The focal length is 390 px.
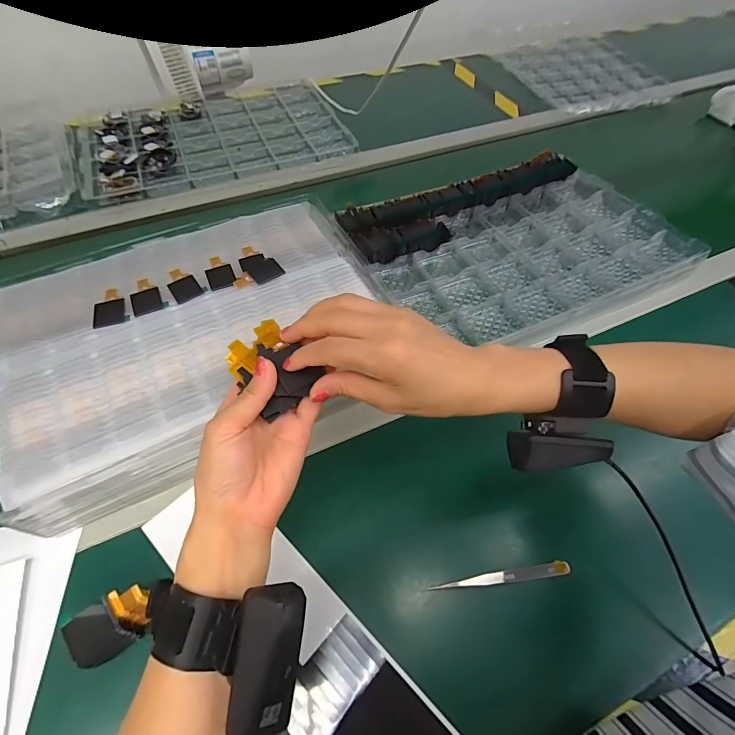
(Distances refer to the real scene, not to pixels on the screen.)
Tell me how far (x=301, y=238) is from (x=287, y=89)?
556 mm

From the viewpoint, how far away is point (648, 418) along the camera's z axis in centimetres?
27.6

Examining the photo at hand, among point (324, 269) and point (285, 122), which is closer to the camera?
point (324, 269)

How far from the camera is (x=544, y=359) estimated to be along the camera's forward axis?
0.27m

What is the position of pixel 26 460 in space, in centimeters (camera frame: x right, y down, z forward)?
(-26.4, 7.2, 30.3)

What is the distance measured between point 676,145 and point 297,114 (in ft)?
2.92

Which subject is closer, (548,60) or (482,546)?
(482,546)

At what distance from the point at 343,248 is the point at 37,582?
1.401ft

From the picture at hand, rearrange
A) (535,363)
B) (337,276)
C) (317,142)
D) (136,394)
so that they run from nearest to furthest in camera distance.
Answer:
(535,363) → (136,394) → (337,276) → (317,142)

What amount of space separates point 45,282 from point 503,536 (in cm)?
62.5

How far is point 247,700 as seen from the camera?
0.657ft

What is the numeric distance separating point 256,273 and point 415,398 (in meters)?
0.25

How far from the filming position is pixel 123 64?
4.476ft

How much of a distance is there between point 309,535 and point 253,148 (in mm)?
669

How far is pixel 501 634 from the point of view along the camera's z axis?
39.6cm

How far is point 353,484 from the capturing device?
63.7 cm

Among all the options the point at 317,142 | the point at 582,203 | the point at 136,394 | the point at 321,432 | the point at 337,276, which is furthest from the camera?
the point at 317,142

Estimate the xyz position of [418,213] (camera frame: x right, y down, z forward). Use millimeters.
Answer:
(75, -227, 577)

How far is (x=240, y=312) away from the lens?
391mm

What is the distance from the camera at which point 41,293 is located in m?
0.40

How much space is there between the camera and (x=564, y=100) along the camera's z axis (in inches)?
32.76

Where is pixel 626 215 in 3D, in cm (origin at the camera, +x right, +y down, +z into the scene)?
(39.5, -23.2, 59.6)

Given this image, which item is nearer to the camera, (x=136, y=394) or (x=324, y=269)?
(x=136, y=394)
